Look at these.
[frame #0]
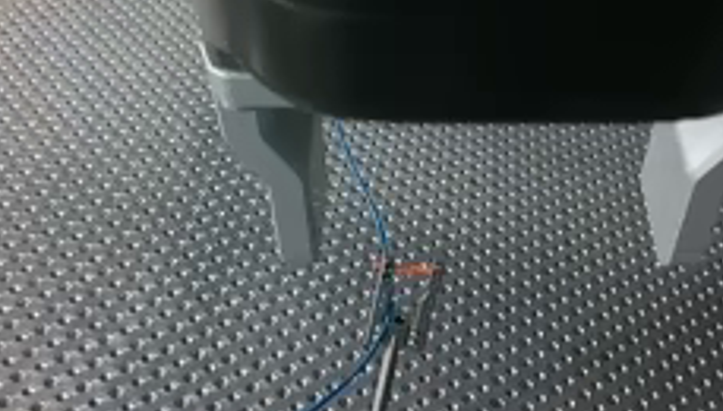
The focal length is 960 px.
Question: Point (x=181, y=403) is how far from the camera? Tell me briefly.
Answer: The depth is 605 millimeters.

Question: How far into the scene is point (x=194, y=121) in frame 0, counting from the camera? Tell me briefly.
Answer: It's roughly 834 millimeters from the lens.

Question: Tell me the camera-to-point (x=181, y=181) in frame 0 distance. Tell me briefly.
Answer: 769 millimeters from the camera.

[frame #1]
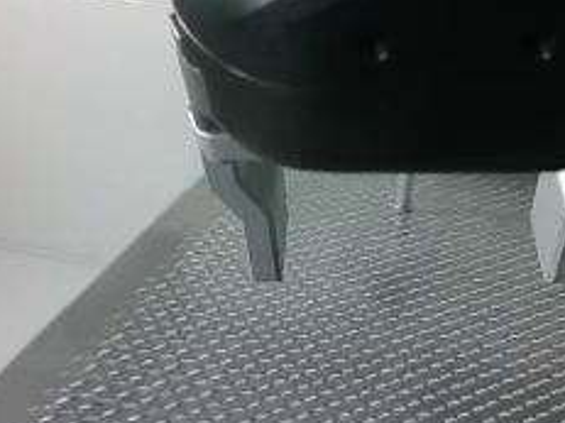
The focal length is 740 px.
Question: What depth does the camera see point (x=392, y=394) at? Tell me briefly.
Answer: 590 millimeters.

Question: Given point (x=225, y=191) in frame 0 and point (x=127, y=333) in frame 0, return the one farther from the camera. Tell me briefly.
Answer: I think point (x=225, y=191) in frame 0.

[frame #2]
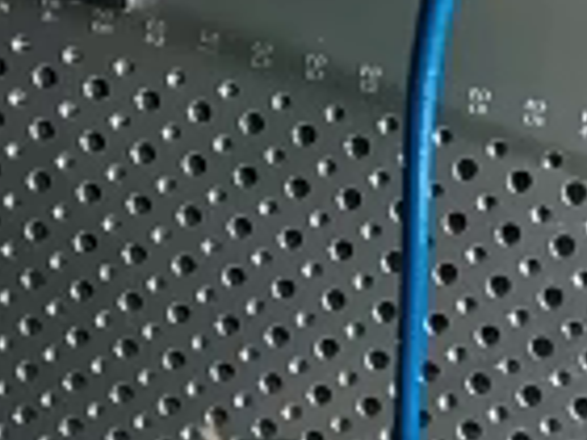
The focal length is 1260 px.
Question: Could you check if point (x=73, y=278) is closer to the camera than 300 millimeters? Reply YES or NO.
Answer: NO

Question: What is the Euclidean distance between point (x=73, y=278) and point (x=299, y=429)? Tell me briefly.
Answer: approx 106 millimeters

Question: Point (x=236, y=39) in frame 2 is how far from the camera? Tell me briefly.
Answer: 463 millimeters.

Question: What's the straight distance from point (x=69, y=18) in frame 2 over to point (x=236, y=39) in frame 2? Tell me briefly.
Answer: The distance is about 63 millimeters.

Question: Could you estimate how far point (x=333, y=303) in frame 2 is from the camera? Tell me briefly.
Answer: It's roughly 481 millimeters from the lens.

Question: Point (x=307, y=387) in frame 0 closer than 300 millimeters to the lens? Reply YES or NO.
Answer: NO

